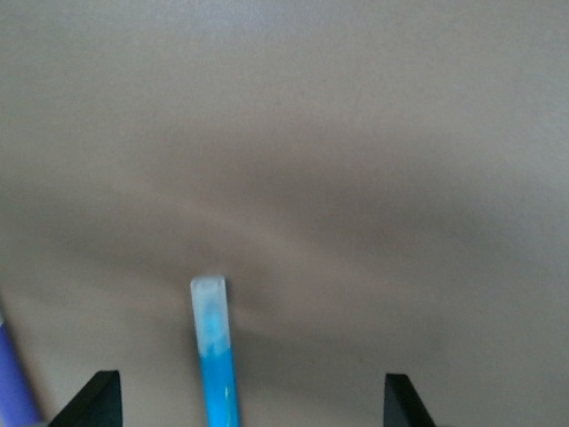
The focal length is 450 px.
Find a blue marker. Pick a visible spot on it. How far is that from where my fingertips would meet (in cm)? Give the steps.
Where the fingertips would meet: pixel (257, 384), depth ≈ 16.4 cm
Blue marker: pixel (208, 288), depth ≈ 20.3 cm
Forward = object depth − fingertip depth = 20.3 − 16.4 = 3.9 cm
Right of the fingertips ≈ -2.5 cm
Down from the fingertips ≈ -2.9 cm
Straight-line distance = √(forward² + right² + down²) = √(3.9² + (-2.5)² + (-2.9)²) = 5.5 cm
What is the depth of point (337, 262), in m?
0.203
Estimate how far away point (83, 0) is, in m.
0.169
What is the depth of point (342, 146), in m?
0.186
